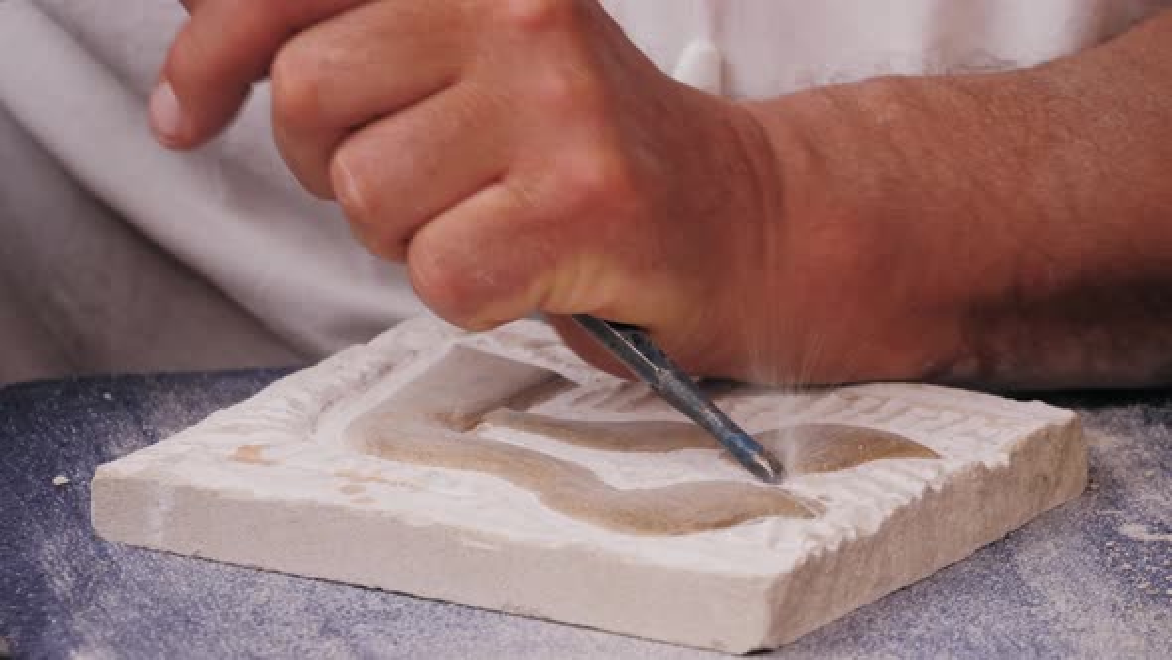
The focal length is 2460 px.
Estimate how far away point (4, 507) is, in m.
0.612
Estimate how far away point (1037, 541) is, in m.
0.592
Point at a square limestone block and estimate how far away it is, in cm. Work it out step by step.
Position in the image: (594, 488)
Endpoints: (94, 480), (1071, 495)
Size in the image = √((1071 − 94)² + (495 − 480)²) = 977 px
True size ≈ 23.0 cm
Depth = focal length × true size / size in the image = 2460 × 23.0 / 977 = 57.9 cm
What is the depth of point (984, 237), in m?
0.676
